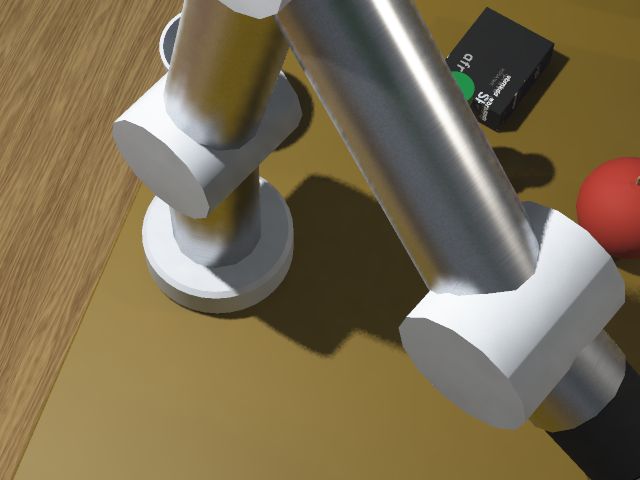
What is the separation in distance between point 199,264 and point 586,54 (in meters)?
0.408

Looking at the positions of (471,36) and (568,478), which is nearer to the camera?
(568,478)

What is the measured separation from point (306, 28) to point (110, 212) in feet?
4.304

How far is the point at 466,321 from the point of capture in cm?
89.2

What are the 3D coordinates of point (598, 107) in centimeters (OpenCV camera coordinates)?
(24.4, -11.6, 137.7)

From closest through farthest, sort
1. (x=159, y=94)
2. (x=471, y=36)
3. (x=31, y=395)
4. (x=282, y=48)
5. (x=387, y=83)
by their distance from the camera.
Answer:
(x=387, y=83) < (x=282, y=48) < (x=159, y=94) < (x=471, y=36) < (x=31, y=395)

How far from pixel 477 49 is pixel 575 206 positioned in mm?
164

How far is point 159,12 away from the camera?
89.97 inches

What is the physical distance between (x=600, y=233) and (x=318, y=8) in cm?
49.4

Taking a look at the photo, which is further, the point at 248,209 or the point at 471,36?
the point at 471,36

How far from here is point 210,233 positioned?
1208 millimetres

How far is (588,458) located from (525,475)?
0.812 feet

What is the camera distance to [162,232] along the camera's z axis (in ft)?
4.176

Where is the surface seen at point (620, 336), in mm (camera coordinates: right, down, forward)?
(243, 78, 1272)

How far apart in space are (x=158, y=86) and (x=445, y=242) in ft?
1.020

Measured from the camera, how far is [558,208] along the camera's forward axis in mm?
1328

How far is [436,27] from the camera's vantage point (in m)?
1.416

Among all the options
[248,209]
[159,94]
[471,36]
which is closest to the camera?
[159,94]

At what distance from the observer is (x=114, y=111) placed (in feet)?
7.228

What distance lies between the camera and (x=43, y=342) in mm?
2033

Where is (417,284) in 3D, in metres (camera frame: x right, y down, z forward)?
(0.080, 0.037, 1.292)

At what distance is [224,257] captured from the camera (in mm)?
1246
